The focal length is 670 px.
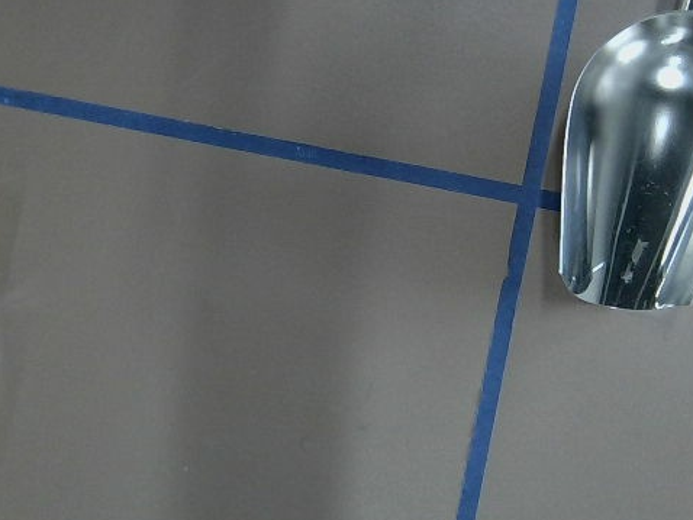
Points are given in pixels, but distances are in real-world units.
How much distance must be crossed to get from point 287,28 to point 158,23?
0.231 feet

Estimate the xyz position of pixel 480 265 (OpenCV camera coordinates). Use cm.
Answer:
(7.2, 0.3, 35.4)

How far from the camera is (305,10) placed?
0.357 m

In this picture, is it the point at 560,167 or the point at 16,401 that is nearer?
the point at 560,167

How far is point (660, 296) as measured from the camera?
0.329 m

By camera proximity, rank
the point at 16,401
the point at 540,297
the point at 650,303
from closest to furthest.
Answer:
the point at 650,303 < the point at 540,297 < the point at 16,401

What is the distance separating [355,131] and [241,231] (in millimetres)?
82

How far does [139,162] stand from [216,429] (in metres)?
0.150

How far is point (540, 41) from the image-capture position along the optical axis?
347 mm

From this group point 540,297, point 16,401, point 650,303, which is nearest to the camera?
point 650,303

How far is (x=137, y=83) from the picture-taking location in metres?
0.367

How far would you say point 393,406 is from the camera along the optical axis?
36.1 cm

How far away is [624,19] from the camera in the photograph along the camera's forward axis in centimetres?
34.4

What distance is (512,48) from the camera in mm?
348

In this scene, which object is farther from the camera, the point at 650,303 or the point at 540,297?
the point at 540,297

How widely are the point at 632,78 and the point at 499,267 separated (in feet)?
0.379

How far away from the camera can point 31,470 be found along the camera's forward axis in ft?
1.244

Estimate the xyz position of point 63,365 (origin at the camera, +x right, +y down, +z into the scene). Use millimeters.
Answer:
(-153, 57, 376)

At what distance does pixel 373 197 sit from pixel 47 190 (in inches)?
6.97

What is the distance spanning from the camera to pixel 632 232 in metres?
0.327

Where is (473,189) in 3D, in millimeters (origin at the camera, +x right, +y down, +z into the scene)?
(68, -38, 353)

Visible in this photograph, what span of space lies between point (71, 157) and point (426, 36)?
203mm

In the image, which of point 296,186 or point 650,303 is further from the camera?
point 296,186
